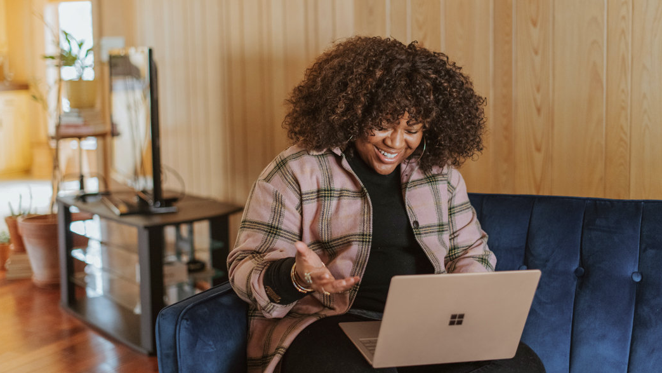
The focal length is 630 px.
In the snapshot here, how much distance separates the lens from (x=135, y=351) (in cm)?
266

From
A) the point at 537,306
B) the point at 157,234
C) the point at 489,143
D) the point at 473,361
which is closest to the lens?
the point at 473,361

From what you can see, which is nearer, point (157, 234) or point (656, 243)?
point (656, 243)

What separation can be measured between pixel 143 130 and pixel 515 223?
1.67m

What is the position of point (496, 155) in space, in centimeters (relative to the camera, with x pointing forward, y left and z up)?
(205, -54, 10)

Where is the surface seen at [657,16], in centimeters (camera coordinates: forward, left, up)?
(172, -90, 47)

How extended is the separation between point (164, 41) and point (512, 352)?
239 cm

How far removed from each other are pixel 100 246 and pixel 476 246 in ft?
7.94

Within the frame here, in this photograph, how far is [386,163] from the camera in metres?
1.56

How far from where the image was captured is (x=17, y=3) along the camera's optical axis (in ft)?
21.5

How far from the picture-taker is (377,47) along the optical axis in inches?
61.2

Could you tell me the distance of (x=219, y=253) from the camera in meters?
2.81

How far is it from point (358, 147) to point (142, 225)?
3.96 ft

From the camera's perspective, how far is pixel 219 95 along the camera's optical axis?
9.33 feet

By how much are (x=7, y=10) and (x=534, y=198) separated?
6.56 metres

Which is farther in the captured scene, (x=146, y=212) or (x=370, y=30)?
(x=146, y=212)

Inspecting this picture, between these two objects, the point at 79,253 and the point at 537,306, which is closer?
the point at 537,306

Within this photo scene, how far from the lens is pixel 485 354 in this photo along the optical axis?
1306 millimetres

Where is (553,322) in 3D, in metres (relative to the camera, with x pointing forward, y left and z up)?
(1.57, -0.56, -0.34)

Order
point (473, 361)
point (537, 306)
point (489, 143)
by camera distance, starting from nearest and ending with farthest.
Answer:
point (473, 361) < point (537, 306) < point (489, 143)

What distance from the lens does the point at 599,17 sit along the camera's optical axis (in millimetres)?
1810

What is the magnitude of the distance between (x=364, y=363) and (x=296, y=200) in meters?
0.43

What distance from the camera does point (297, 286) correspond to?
1.33 meters
